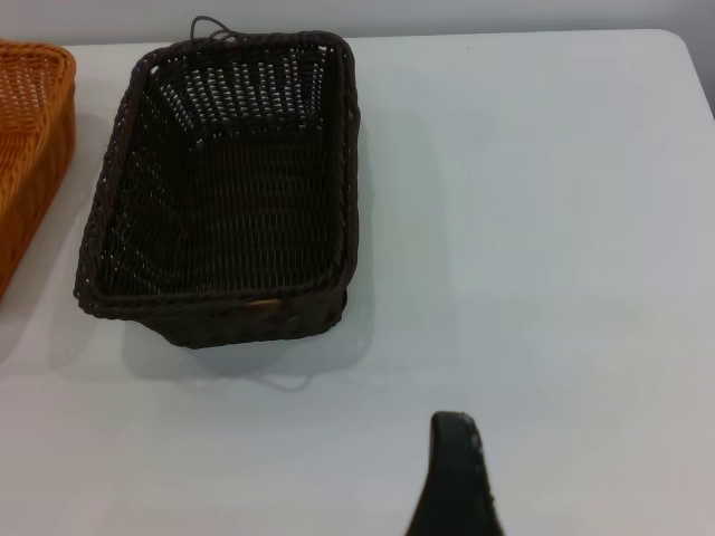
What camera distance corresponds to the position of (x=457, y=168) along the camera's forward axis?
0.620 m

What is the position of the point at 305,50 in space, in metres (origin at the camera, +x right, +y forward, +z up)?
(-0.040, 0.591, 0.193)

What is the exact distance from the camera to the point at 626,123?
63.9 cm

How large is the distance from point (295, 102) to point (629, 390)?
1.242 feet

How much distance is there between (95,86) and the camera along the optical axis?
27.76 inches

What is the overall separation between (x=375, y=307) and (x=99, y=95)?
378 mm

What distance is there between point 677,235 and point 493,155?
169 millimetres

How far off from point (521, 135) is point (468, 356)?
0.237m

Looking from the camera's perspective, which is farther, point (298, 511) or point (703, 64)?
point (703, 64)

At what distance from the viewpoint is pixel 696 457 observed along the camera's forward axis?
46.8cm

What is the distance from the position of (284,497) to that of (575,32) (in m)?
0.547

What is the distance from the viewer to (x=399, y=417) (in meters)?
0.495

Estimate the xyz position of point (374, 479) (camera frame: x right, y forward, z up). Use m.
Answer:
(0.016, 0.471, -0.143)

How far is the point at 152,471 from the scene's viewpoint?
1.584ft

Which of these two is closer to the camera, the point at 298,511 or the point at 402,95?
the point at 298,511

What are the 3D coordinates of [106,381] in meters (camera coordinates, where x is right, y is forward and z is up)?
(-0.187, 0.522, -0.082)

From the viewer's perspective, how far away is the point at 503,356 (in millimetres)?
516

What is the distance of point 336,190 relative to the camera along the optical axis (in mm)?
488

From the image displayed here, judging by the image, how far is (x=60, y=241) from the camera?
597mm

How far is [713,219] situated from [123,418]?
50.0 cm

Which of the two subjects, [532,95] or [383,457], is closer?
[383,457]
